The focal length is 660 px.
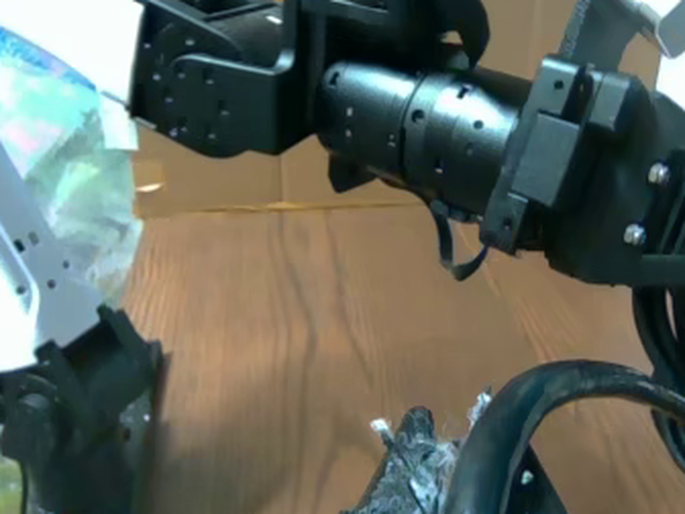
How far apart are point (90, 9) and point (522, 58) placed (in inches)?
30.92

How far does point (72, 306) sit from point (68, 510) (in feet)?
0.504

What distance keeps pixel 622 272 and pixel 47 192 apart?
38.70 inches

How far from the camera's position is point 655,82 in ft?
3.306

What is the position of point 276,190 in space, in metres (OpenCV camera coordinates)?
(-0.098, -0.104, 1.055)

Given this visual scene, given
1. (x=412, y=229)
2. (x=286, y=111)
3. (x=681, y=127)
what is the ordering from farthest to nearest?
(x=412, y=229), (x=286, y=111), (x=681, y=127)

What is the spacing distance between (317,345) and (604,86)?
22.77 inches

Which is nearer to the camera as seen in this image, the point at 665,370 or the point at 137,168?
the point at 665,370

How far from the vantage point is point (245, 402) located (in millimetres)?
660

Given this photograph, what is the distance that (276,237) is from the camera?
0.979 meters

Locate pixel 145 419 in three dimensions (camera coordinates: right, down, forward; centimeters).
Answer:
(-16.6, 13.9, 60.6)

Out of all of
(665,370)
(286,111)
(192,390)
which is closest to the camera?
(665,370)

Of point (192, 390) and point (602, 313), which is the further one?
point (602, 313)

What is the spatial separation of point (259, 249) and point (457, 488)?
88.5 centimetres

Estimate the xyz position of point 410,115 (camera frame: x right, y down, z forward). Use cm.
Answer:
(2.7, -5.4, 25.0)

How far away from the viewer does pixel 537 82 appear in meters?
0.196

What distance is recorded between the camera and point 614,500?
530 mm

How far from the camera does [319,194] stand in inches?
41.84

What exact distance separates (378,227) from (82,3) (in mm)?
736

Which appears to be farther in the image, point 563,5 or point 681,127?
point 563,5

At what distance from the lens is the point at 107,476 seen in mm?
502

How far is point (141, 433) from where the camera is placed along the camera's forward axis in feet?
1.933

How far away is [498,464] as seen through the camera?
0.240 ft
